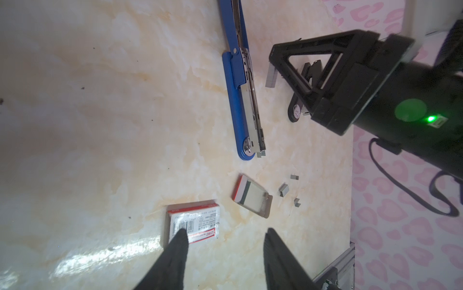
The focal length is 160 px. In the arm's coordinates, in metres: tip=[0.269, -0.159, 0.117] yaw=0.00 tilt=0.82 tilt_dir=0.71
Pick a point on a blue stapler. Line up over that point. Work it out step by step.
Blue stapler: at (235, 58)
Where the gripper would land: (160, 197)
Offset right in the picture ~ 0.090 m
Offset up in the picture ~ 0.166 m
Picture right, in the arm's axes = (cos(yaw), sin(yaw)) = (cos(0.00), sin(0.00)) = (1.000, 0.000)
Picture up, in the arm's axes = (-sin(yaw), cos(yaw)) = (0.000, 1.000)
Move = offset right * picture right + offset up * picture up = 0.090 * (1.000, 0.000) + 0.166 * (0.000, 1.000) = (0.090, 0.166) m
New position = tip + move = (0.269, -0.159) + (0.090, 0.166) = (0.359, 0.007) m
Distance to move = sqrt(0.090**2 + 0.166**2) = 0.189 m
Lined up before the move (within 0.02 m)? 0.189 >= 0.02, so no
